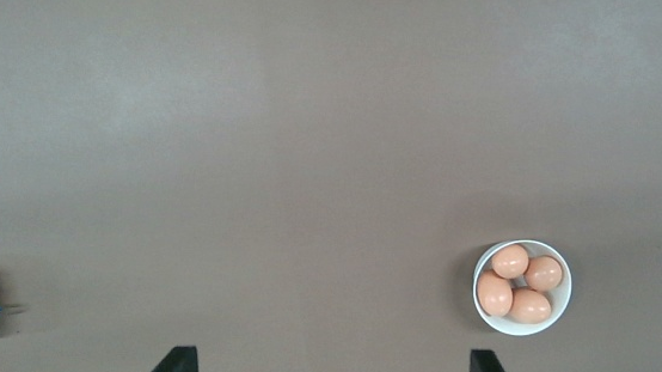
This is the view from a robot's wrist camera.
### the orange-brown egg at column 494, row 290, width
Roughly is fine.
0.04 m.

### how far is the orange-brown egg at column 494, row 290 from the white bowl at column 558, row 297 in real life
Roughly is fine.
0.08 m.

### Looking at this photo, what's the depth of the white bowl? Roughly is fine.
0.56 m.

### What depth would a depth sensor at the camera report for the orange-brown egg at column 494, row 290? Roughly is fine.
0.55 m.

